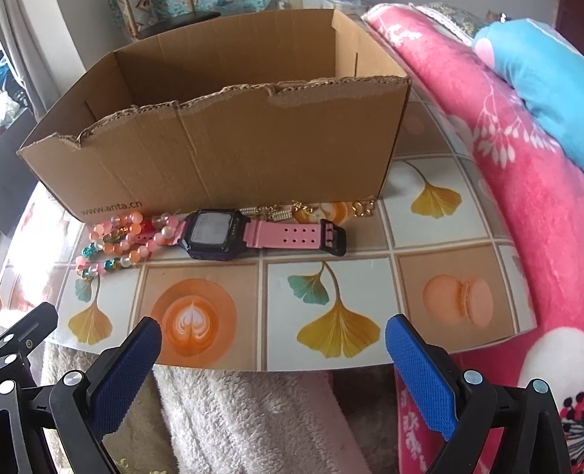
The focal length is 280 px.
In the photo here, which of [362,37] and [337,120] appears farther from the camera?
[362,37]

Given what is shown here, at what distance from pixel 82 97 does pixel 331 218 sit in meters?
0.285

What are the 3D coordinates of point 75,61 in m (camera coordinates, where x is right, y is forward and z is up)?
(-1.213, 0.976, 1.032)

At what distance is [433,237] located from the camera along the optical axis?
0.193m

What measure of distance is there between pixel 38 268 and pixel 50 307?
163 millimetres

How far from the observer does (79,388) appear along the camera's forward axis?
0.181 ft

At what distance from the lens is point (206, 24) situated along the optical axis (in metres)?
0.244

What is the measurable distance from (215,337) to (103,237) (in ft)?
0.437

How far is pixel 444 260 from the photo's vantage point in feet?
0.600

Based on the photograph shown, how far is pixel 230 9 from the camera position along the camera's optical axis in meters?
1.361

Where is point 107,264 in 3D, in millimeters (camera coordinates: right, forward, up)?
(-152, 193, -22)

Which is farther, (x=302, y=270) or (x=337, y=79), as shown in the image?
(x=302, y=270)

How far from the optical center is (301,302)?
0.577ft

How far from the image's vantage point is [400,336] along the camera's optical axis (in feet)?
0.326

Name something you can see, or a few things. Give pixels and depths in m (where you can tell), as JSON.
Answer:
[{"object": "white fluffy cloth", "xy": [258, 434]}, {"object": "open cardboard box", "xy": [231, 159], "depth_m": 0.171}, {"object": "pink floral blanket", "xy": [537, 218]}, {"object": "patterned table", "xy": [312, 299], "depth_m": 0.177}, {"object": "pink-strapped digital watch", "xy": [222, 236], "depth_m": 0.189}, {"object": "gold chain", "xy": [312, 211]}]

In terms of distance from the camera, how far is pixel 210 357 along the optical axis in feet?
0.519

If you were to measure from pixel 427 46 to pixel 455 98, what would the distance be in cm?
15.8

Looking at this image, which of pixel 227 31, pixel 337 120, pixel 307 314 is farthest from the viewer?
pixel 227 31
